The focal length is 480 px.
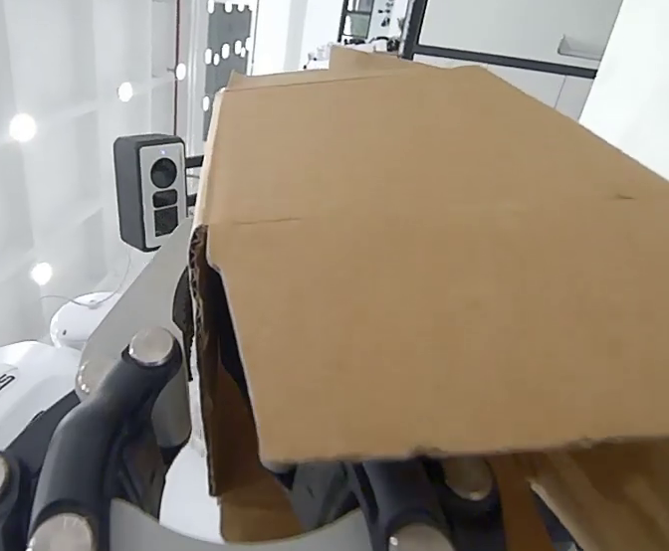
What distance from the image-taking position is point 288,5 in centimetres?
620.2

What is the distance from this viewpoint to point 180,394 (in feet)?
0.291

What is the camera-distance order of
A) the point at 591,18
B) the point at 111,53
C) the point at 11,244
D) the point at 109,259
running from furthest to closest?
1. the point at 109,259
2. the point at 111,53
3. the point at 11,244
4. the point at 591,18

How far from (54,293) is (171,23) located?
3896mm

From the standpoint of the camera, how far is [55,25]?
13.317 ft

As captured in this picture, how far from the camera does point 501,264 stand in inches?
3.59

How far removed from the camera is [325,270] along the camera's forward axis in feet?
0.295

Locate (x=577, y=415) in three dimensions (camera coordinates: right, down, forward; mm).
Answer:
(34, 20, 74)

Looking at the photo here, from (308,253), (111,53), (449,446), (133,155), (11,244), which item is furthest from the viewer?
(111,53)

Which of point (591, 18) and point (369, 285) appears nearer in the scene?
point (369, 285)

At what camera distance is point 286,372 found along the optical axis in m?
0.075

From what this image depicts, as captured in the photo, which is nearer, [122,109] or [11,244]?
[11,244]

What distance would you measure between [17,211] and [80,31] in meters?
1.978

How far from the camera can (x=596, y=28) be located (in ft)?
2.811

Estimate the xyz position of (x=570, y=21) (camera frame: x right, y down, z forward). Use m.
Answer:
(0.417, -0.446, 0.858)

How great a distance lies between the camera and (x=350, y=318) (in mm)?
82

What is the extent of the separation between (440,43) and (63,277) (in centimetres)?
498.8

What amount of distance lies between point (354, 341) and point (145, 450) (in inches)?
1.57

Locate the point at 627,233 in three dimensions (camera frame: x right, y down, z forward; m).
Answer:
(0.055, -0.008, 0.097)

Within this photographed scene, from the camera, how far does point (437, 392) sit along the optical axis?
0.243 ft

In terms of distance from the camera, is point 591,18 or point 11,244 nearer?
point 591,18

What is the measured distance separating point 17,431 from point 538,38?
98.4 cm

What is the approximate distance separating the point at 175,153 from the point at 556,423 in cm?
24.8
